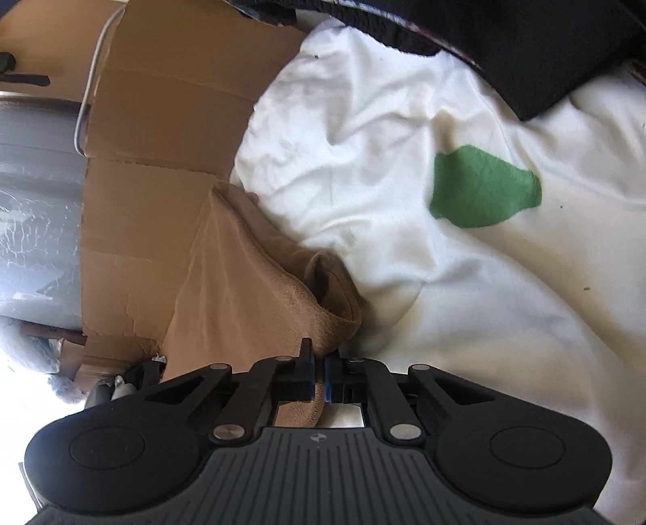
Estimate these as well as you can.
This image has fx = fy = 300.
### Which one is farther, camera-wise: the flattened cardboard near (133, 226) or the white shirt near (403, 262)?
The flattened cardboard

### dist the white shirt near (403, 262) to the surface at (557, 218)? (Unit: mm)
Roughly 73mm

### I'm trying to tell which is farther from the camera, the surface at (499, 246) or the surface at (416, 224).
The surface at (416, 224)

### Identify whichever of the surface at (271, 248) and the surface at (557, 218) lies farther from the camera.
The surface at (271, 248)

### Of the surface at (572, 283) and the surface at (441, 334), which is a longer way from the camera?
The surface at (441, 334)

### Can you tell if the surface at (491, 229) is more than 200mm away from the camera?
No

